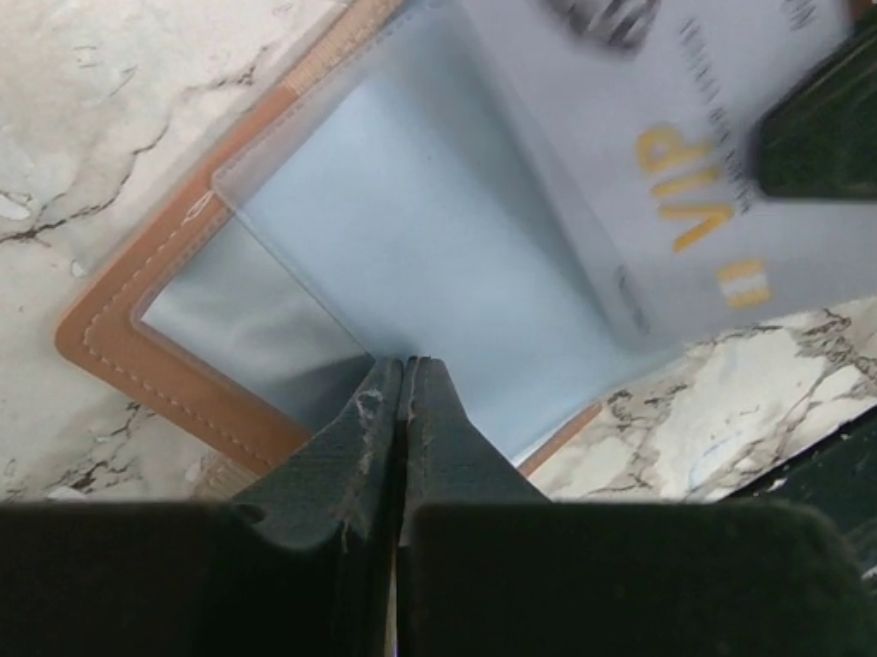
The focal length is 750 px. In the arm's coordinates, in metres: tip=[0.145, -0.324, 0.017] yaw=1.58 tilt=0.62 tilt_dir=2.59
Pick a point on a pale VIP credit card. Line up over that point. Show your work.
Pale VIP credit card: pixel (665, 14)
Where the gripper would land: (399, 358)
Error right in the picture ~ 0.040 m
Error up in the picture ~ 0.068 m
Picture right, in the arm's axes = (cos(yaw), sin(yaw)) = (cos(1.58), sin(1.58)) = (-0.009, 1.000)
Picture up, in the arm's axes = (-sin(yaw), cos(yaw)) = (-1.000, -0.009)
Move = error right * picture right + error up * picture up = 0.040 * (-0.009, 1.000) + 0.068 * (-1.000, -0.009) = (-0.068, 0.039) m
New position = tip + move = (0.145, -0.324) + (-0.068, 0.039) = (0.077, -0.285) m
Length of the move = sqrt((-0.068)**2 + 0.039**2) = 0.078 m
Already lined up (within 0.02 m)? 0.078 >= 0.02, so no
